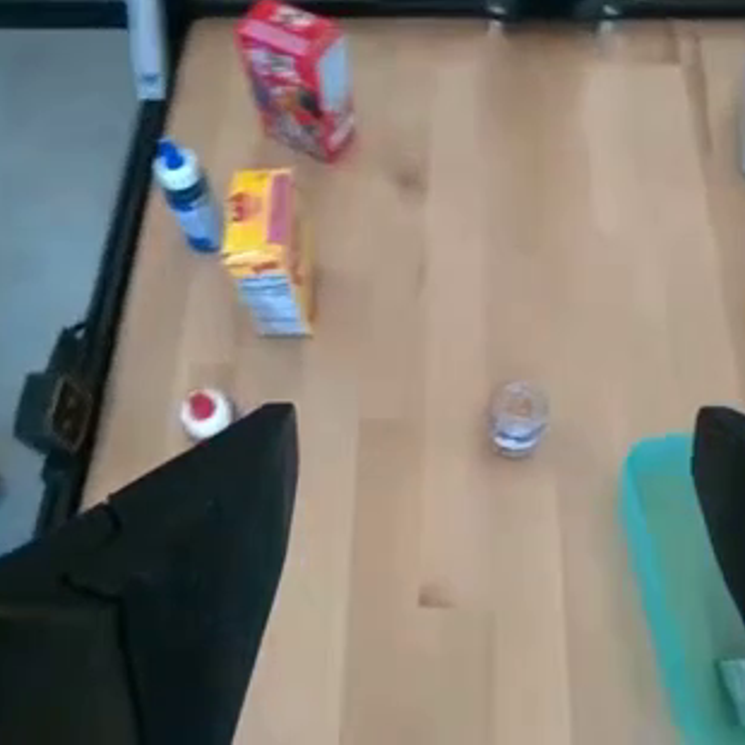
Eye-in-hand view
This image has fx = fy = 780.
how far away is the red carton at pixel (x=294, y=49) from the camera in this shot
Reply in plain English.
The red carton at pixel (x=294, y=49) lies at roughly 575 millimeters from the camera.
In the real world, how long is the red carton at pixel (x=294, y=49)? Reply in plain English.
In real life, the red carton at pixel (x=294, y=49) is about 133 millimeters long.
